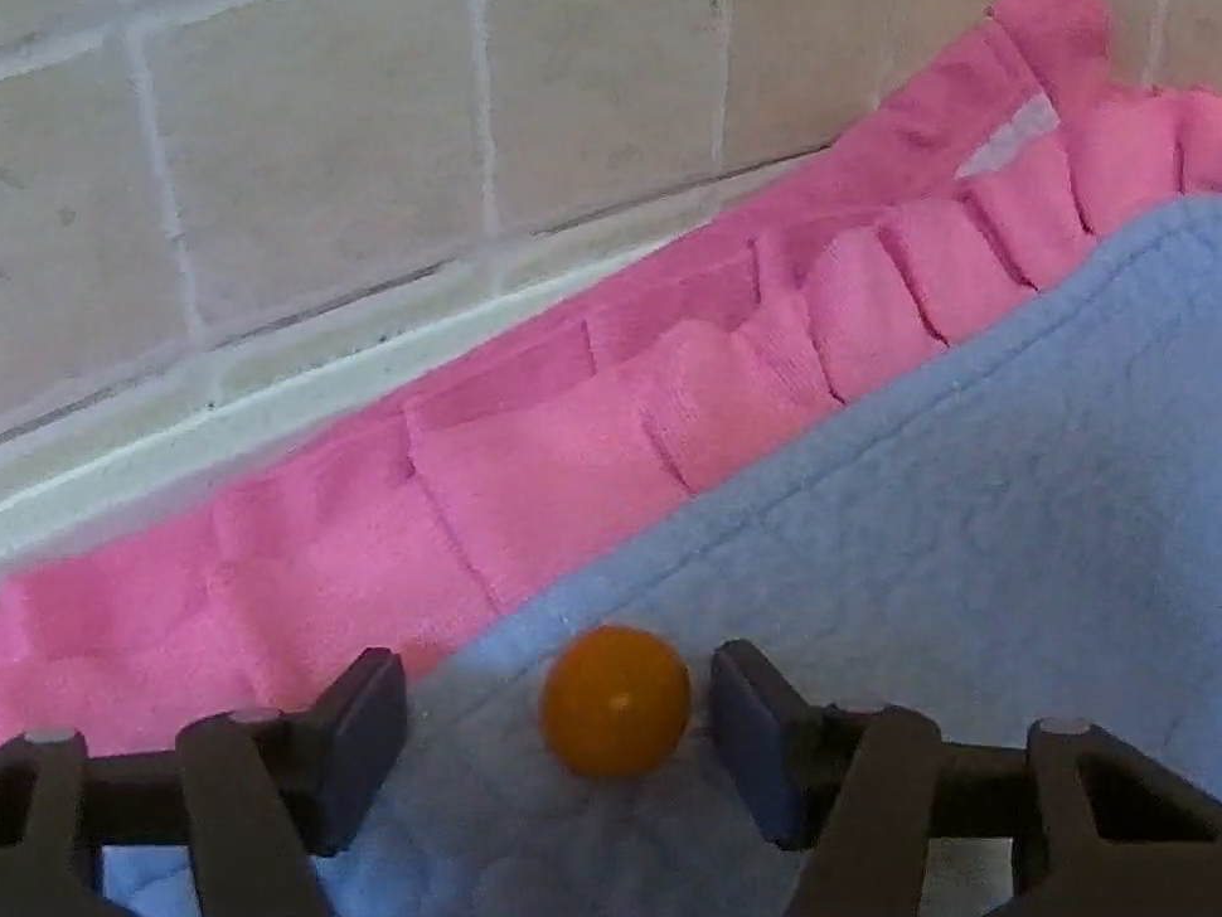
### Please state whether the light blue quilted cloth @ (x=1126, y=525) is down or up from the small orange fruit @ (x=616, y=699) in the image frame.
up

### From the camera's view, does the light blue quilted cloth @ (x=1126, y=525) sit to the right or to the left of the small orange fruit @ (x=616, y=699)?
right

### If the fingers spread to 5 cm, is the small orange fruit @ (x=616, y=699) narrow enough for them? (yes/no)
yes

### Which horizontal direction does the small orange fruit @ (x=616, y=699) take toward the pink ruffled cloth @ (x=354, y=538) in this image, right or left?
left

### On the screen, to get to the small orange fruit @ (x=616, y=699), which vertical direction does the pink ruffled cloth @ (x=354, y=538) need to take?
down

